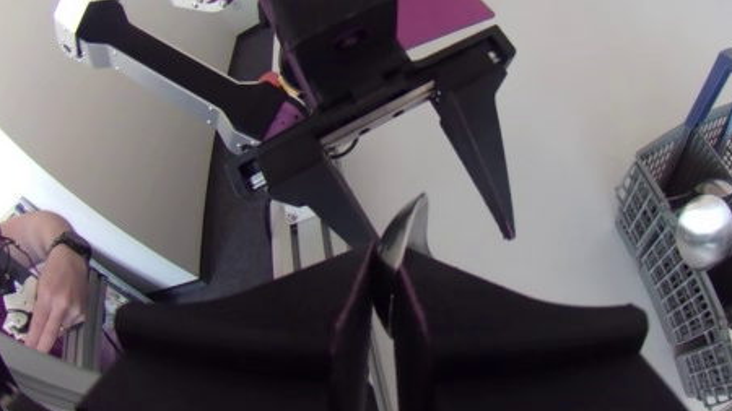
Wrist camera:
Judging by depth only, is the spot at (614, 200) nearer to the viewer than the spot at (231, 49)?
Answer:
Yes.
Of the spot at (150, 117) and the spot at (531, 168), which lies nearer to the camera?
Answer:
The spot at (531, 168).
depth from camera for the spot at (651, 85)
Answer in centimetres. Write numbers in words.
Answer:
Thirty-seven centimetres.
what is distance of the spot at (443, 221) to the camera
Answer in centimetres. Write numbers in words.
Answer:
Forty-one centimetres.
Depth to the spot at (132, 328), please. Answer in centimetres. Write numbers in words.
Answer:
Four centimetres.
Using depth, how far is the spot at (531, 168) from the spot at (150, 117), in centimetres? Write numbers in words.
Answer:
One hundred fifty-seven centimetres.
